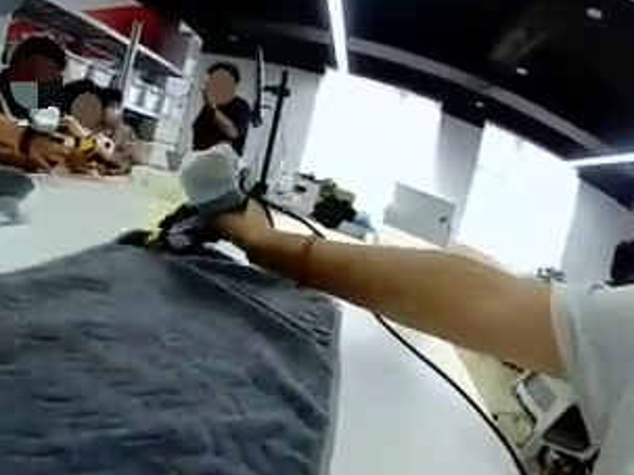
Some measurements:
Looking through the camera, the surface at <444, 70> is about 17 feet away.
